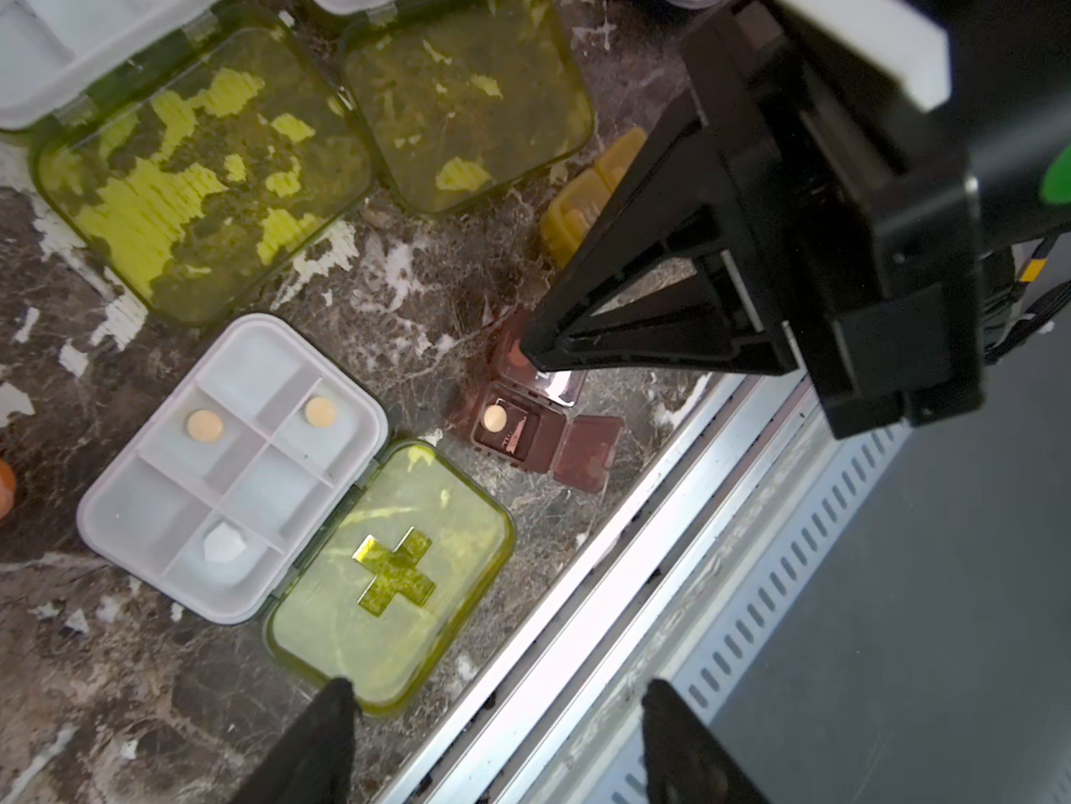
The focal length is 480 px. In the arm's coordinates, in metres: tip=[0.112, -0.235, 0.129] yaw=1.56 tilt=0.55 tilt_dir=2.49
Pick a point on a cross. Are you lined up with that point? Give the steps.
Cross: pixel (394, 576)
Going straight down, the gripper lands at: (401, 545)
Error right in the picture ~ -0.004 m
Error up in the picture ~ -0.013 m
Picture right, in the arm's axes = (cos(yaw), sin(yaw)) = (cos(1.56), sin(1.56)) = (0.011, 1.000)
Picture up, in the arm's axes = (-sin(yaw), cos(yaw)) = (-1.000, 0.011)
Move = error right * picture right + error up * picture up = -0.004 * (0.011, 1.000) + (-0.013) * (-1.000, 0.011) = (0.013, -0.004) m
Goal = tip + move = (0.112, -0.235) + (0.013, -0.004) = (0.125, -0.239) m
Length of the move = sqrt(0.013**2 + (-0.004)**2) = 0.014 m
Lined up (within 0.02 m)? 0.014 < 0.02, so yes
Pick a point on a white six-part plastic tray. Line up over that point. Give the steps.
White six-part plastic tray: pixel (230, 468)
Going straight down, the gripper lands at: (401, 545)
Error right in the picture ~ -0.061 m
Error up in the picture ~ 0.035 m
Picture right, in the arm's axes = (cos(yaw), sin(yaw)) = (cos(1.56), sin(1.56)) = (0.011, 1.000)
Picture up, in the arm's axes = (-sin(yaw), cos(yaw)) = (-1.000, 0.011)
Move = error right * picture right + error up * picture up = -0.061 * (0.011, 1.000) + 0.035 * (-1.000, 0.011) = (-0.036, -0.061) m
Goal = tip + move = (0.112, -0.235) + (-0.036, -0.061) = (0.076, -0.296) m
Length of the move = sqrt((-0.036)**2 + (-0.061)**2) = 0.071 m
Lined up before the move (within 0.02 m)? 0.071 >= 0.02, so no
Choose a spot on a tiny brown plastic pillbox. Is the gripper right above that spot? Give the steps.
Tiny brown plastic pillbox: pixel (517, 437)
Going straight down, the gripper lands at: (401, 545)
Error right in the picture ~ 0.046 m
Error up in the picture ~ 0.043 m
Picture right, in the arm's axes = (cos(yaw), sin(yaw)) = (cos(1.56), sin(1.56)) = (0.011, 1.000)
Picture up, in the arm's axes = (-sin(yaw), cos(yaw)) = (-1.000, 0.011)
Move = error right * picture right + error up * picture up = 0.046 * (0.011, 1.000) + 0.043 * (-1.000, 0.011) = (-0.042, 0.046) m
Goal = tip + move = (0.112, -0.235) + (-0.042, 0.046) = (0.070, -0.189) m
Length of the move = sqrt((-0.042)**2 + 0.046**2) = 0.062 m
Lined up (within 0.02 m)? 0.062 >= 0.02, so no
